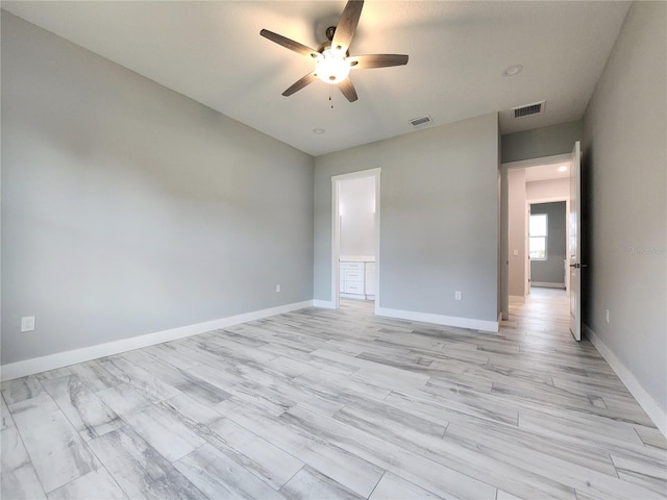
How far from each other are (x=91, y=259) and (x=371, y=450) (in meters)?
2.76

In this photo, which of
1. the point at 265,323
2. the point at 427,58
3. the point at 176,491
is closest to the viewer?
the point at 176,491

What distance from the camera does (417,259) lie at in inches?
156

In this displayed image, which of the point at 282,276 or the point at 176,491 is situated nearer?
the point at 176,491

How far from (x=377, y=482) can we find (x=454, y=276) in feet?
9.80

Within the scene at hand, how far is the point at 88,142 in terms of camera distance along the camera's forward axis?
2.42 m

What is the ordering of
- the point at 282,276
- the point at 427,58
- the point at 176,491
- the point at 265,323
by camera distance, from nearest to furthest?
the point at 176,491 → the point at 427,58 → the point at 265,323 → the point at 282,276

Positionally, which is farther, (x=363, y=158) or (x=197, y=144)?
(x=363, y=158)

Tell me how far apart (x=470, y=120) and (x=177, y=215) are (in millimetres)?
3824

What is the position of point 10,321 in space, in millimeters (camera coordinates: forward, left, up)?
(2041, 2431, -538)

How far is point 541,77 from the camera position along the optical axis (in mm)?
2725

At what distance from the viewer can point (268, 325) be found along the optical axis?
144 inches

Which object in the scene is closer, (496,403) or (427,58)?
(496,403)

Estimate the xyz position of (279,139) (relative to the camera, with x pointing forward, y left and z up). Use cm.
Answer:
(431, 85, 177)

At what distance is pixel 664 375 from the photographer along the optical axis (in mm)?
1491

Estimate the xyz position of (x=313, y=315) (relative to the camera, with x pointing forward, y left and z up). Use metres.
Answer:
(4.30, 0.32, -1.04)

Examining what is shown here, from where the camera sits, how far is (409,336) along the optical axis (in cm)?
320

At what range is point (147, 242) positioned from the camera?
110 inches

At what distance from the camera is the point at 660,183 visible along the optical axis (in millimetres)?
1579

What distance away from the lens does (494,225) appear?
11.2ft

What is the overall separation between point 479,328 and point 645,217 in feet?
6.97

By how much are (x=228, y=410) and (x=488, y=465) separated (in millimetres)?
1433

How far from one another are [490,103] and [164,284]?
167 inches
